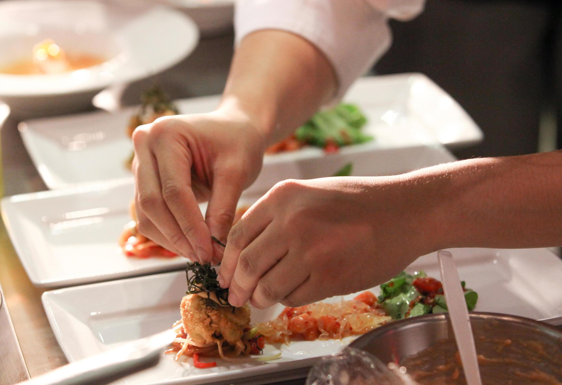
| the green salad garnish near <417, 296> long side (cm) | 7.0 |
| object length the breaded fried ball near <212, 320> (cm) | 4.5 |
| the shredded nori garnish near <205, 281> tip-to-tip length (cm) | 4.0 |
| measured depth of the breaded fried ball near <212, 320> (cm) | 60.9 |
